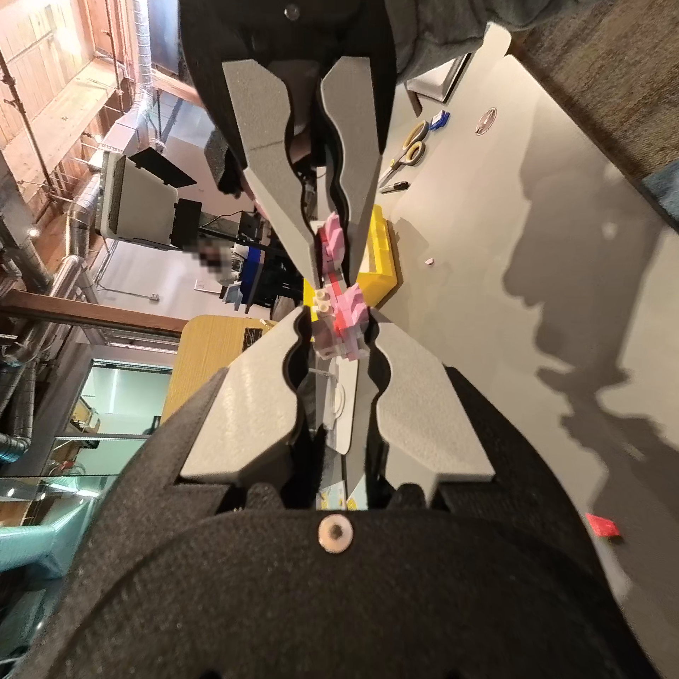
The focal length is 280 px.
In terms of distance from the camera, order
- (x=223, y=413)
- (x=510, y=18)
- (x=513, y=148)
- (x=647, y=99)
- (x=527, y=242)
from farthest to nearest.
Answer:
(x=647, y=99) > (x=513, y=148) > (x=527, y=242) > (x=510, y=18) > (x=223, y=413)

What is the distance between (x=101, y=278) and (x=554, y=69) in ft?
19.624

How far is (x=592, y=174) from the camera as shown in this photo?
0.277m

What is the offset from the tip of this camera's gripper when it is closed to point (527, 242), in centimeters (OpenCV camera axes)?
(21.5, -9.6, 17.4)

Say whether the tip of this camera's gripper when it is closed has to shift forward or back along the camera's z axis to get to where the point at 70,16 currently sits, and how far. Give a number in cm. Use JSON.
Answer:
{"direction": "forward", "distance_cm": 352.8}

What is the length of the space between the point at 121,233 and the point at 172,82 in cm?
629.8

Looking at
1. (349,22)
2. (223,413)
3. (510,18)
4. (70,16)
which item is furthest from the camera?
(70,16)

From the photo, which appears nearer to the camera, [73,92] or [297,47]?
[297,47]

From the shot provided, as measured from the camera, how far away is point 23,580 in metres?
4.390

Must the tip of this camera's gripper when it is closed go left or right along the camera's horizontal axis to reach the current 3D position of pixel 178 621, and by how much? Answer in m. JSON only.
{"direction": "left", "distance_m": 0.023}

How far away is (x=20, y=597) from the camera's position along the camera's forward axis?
4.329 meters

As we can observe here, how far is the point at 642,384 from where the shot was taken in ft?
0.717

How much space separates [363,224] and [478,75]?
0.527 meters

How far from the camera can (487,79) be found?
1.423 ft

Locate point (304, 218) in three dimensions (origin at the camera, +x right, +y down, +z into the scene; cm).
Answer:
(-1.7, -5.8, 13.7)

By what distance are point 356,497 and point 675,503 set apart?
0.446m

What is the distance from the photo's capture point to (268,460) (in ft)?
0.218

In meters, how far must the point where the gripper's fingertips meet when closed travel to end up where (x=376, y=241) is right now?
0.449

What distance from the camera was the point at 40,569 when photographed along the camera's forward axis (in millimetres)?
4483

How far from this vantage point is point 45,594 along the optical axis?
4556mm

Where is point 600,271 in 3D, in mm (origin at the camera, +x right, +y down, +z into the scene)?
(234, -61, 256)

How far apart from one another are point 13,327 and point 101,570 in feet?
13.998

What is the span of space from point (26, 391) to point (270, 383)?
4.172 metres

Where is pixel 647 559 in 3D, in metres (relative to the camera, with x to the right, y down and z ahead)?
(0.216, 0.154, 0.200)

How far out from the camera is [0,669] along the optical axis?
3792mm

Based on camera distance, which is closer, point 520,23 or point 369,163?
point 369,163

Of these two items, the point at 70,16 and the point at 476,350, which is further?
the point at 70,16
